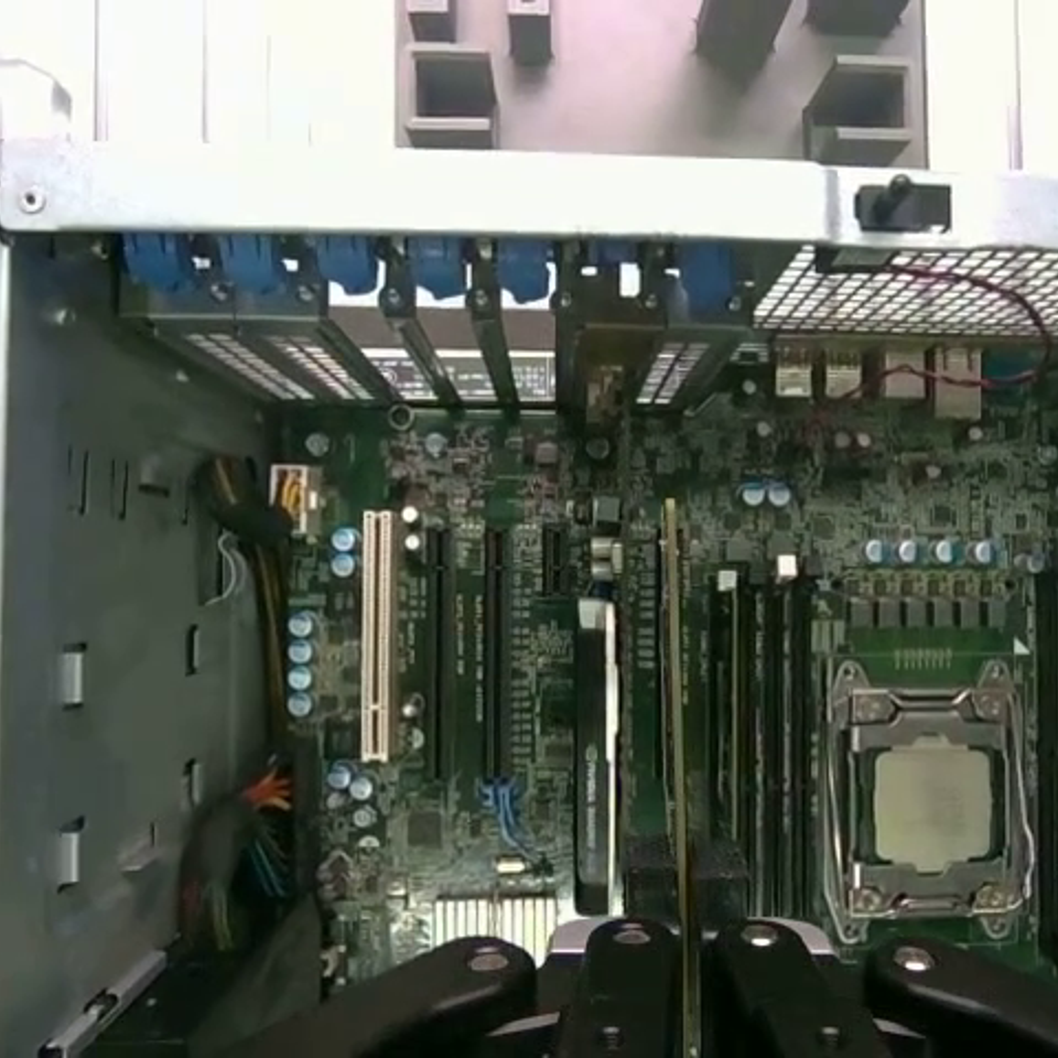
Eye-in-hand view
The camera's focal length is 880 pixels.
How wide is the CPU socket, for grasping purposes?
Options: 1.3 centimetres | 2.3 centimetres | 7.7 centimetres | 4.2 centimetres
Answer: 7.7 centimetres
